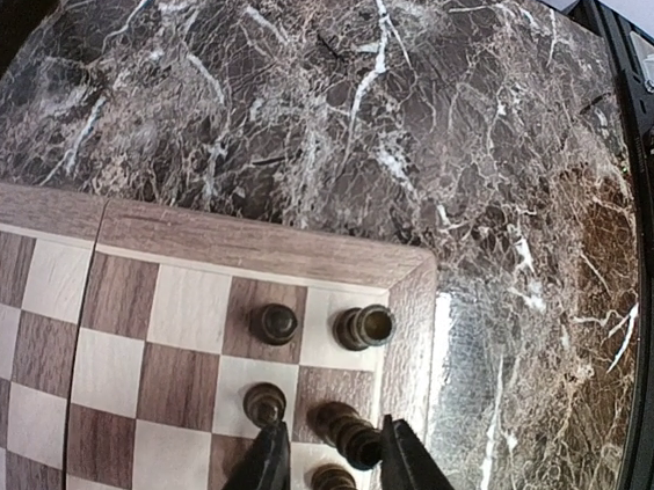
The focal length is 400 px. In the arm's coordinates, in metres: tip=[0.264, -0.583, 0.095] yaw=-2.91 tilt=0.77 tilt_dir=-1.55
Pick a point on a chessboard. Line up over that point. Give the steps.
Chessboard: pixel (116, 358)
Going straight down, the gripper lands at: (309, 414)
Error right in the image ≈ -0.074 m
Error up in the image ≈ 0.018 m
Image right, in the arm's axes = (cos(yaw), sin(yaw)) = (cos(-2.91), sin(-2.91)) = (-0.973, -0.230)
Image up, in the arm's axes = (-sin(yaw), cos(yaw)) = (0.230, -0.973)
Move = error right · image right + error up · image up = -0.074 · (-0.973, -0.230) + 0.018 · (0.230, -0.973) = (0.076, 0.000) m
Target = tip + move = (0.264, -0.583) + (0.076, 0.000) = (0.340, -0.583) m
Length of the move = √(0.076² + 0.000²) = 0.076 m
Lined up before the move (within 0.02 m)? 0.076 ≥ 0.02, so no
